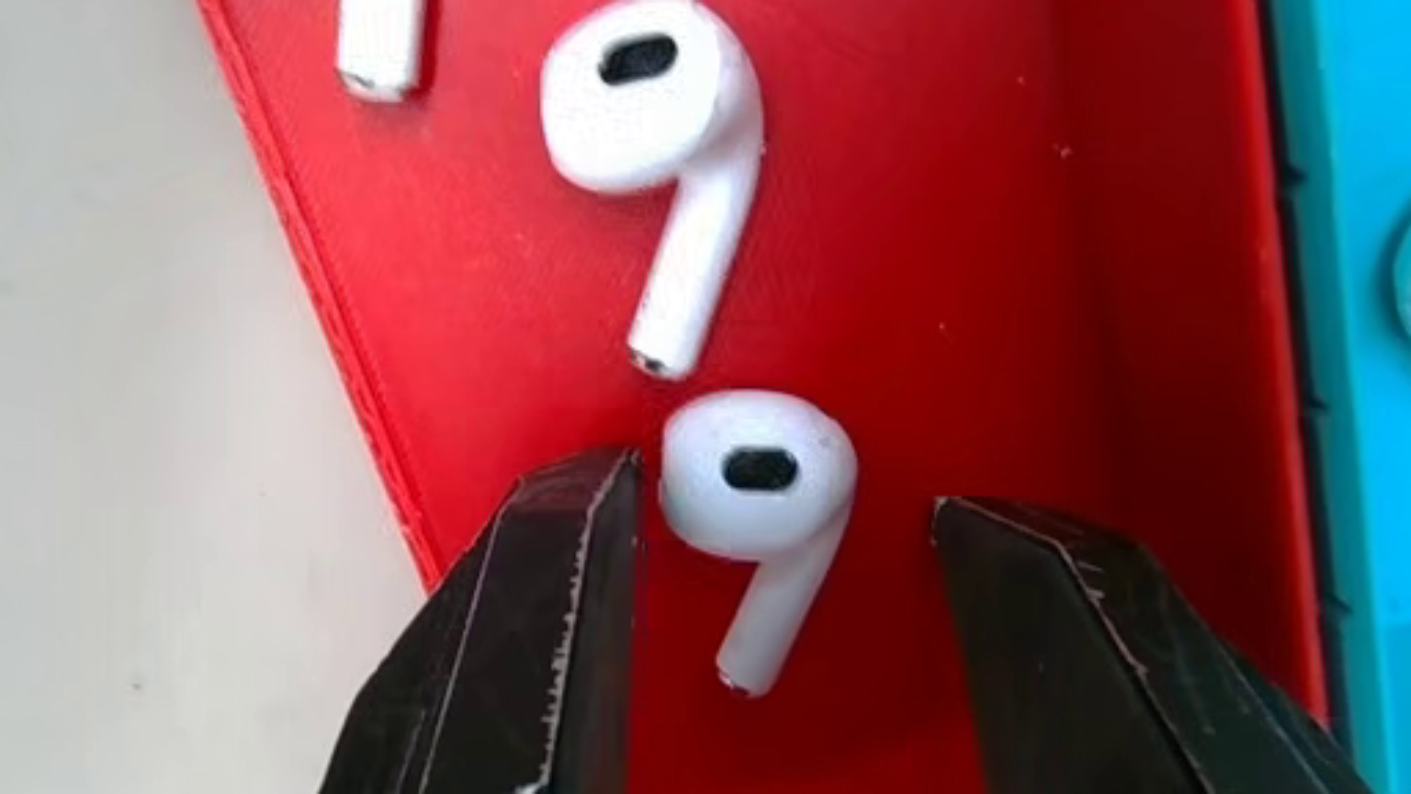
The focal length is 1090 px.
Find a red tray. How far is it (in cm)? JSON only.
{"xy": [1010, 266], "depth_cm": 10.2}
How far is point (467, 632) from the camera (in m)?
0.072
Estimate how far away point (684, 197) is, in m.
0.095
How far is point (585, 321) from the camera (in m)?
0.102
